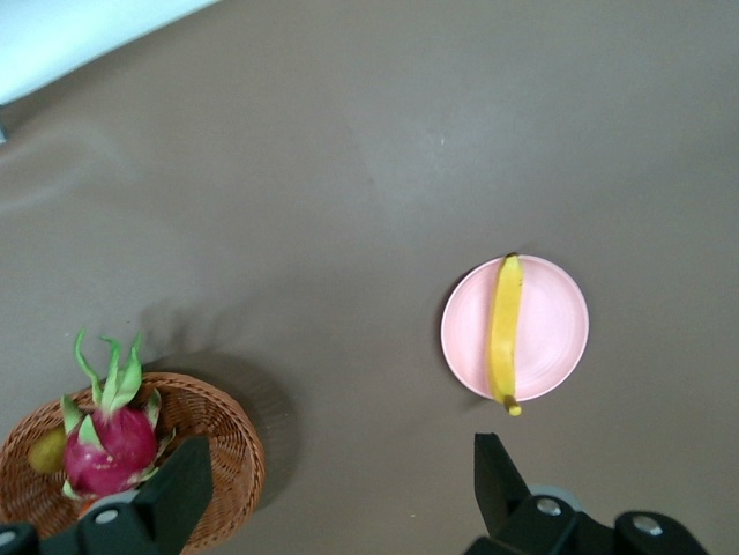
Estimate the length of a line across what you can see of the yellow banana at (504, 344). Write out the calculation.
Actual span ≈ 19.3 cm
Edge pixels: (504, 405), (505, 258)
Apparent span = √((505 - 504)² + (405 - 258)²) = 147 px
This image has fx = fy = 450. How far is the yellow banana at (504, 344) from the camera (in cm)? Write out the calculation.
Distance = focal length × actual span / apparent span = 450 × 19.3 / 147 = 59.1 cm
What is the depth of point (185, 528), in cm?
12.8
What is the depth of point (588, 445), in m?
0.636
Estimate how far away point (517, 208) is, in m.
0.589
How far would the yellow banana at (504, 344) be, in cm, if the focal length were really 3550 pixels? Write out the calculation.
Distance = focal length × actual span / apparent span = 3550 × 19.3 / 147 = 466.1 cm
